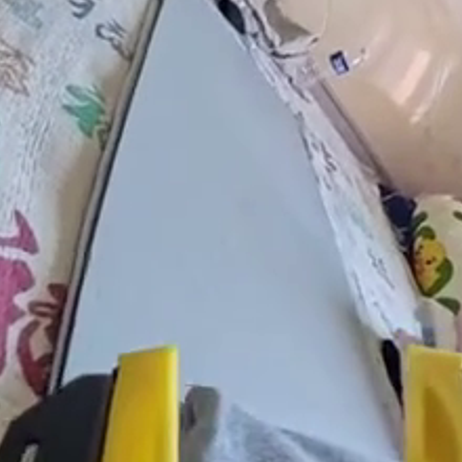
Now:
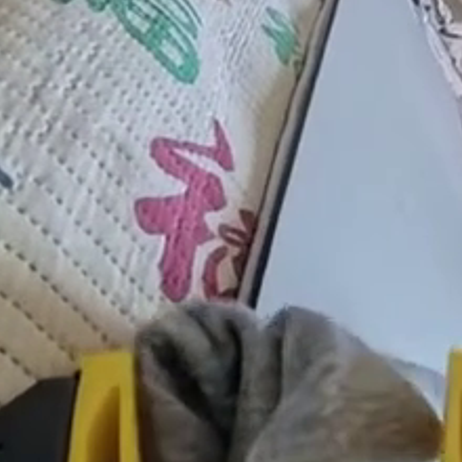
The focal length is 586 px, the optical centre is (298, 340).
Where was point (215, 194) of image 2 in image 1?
[22, 277]
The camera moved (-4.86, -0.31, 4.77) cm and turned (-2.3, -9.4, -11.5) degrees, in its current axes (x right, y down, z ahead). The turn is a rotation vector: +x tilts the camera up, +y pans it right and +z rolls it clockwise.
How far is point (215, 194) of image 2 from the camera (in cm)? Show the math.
Match in image 1: (22, 277)
Lens distortion: too large to triangulate
Estimated depth ≈ 25.3 cm
